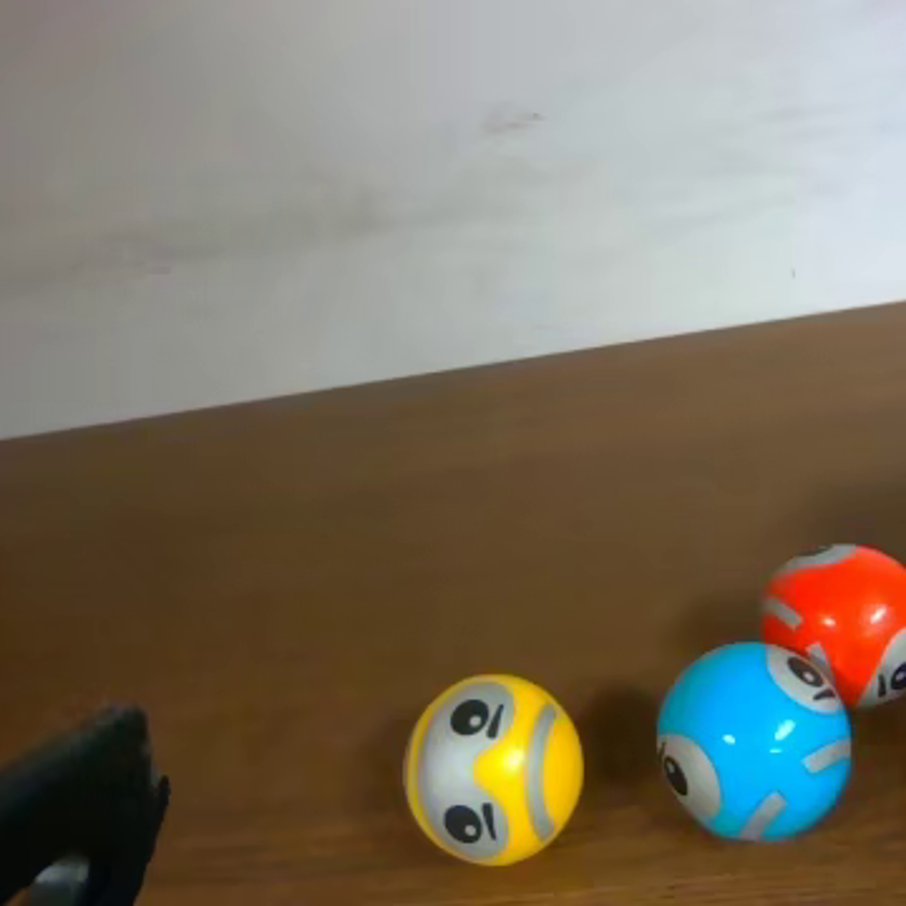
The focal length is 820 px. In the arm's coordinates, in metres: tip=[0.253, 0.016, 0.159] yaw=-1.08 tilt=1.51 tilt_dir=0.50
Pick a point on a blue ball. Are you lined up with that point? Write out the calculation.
Blue ball: at (751, 741)
Going straight down, the gripper lands: below the image
Gap right in the image ≈ 0.038 m
Gap up in the image ≈ 0.096 m
Image right, in the arm's axes = (cos(yaw), sin(yaw)) = (cos(-1.08), sin(-1.08)) = (0.471, -0.882)
Image up, in the arm's axes = (-sin(yaw), cos(yaw)) = (0.882, 0.471)
Move = gap right × image right + gap up × image up = 0.038 × (0.471, -0.882) + 0.096 × (0.882, 0.471) = (0.103, 0.012) m
Goal = tip + move = (0.253, 0.016) + (0.103, 0.012) = (0.356, 0.028) m
Distance to move = √(0.103² + 0.012²) = 0.104 m
Lined up (within 0.02 m)? 0.104 ≥ 0.02, so no
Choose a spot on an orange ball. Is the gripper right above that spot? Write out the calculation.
Orange ball: at (846, 612)
Going straight down, the gripper lands: below the image
Gap right in the image ≈ 0.079 m
Gap up in the image ≈ 0.145 m
Image right, in the arm's axes = (cos(yaw), sin(yaw)) = (cos(-1.08), sin(-1.08)) = (0.471, -0.882)
Image up, in the arm's axes = (-sin(yaw), cos(yaw)) = (0.882, 0.471)
Move = gap right × image right + gap up × image up = 0.079 × (0.471, -0.882) + 0.145 × (0.882, 0.471) = (0.165, -0.001) m
Goal = tip + move = (0.253, 0.016) + (0.165, -0.001) = (0.418, 0.015) m
Distance to move = √(0.165² + (-0.001)²) = 0.165 m
Lined up (within 0.02 m)? 0.165 ≥ 0.02, so no
